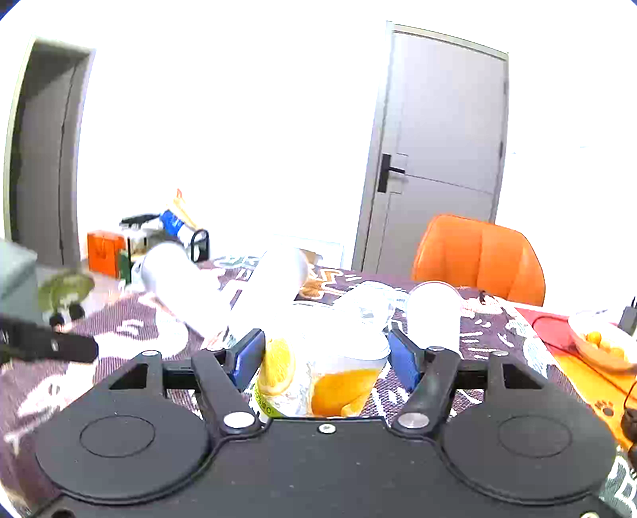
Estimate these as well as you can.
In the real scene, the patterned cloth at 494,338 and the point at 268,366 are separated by 42 cm, point to point.
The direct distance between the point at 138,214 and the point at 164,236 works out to 43 cm.
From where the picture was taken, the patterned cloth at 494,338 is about 41 cm away.
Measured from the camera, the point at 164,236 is 182 cm away.
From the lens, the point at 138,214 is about 196 cm away.
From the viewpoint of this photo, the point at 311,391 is 11 cm away.
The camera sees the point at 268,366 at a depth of 12 cm.
